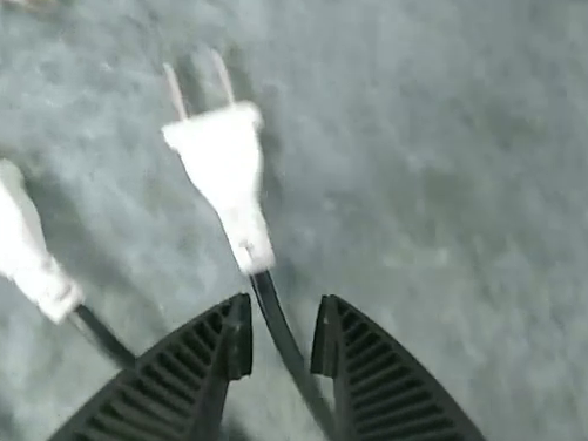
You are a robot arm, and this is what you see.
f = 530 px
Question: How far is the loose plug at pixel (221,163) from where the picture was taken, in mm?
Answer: 134

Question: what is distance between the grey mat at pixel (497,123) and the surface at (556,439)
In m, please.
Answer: 0.099

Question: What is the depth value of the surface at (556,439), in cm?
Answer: 16.3

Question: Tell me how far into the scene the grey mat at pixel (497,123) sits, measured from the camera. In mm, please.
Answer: 149

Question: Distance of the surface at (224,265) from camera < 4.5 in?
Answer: No

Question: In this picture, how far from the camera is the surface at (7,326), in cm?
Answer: 14.4

